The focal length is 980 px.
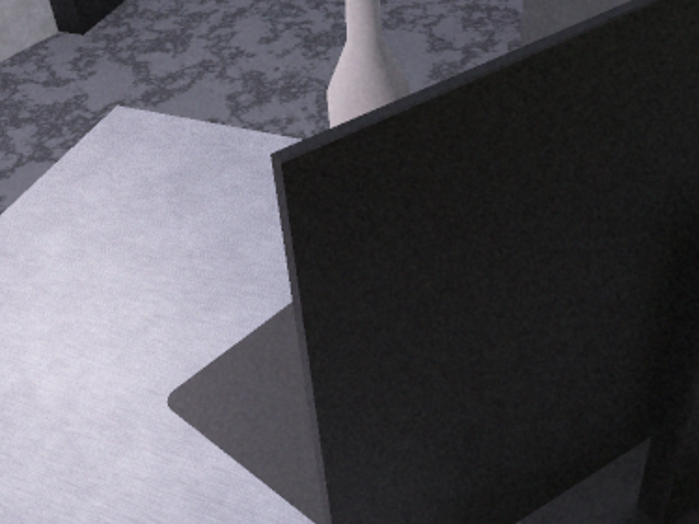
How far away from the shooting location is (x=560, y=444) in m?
0.623

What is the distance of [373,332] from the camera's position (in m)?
0.455

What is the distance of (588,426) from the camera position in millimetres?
631

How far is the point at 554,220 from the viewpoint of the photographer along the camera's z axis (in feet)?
1.603

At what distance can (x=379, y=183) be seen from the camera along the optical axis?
1.326ft

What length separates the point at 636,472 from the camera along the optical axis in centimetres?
77.1

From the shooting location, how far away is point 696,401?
0.640 meters

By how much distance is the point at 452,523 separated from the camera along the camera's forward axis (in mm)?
598
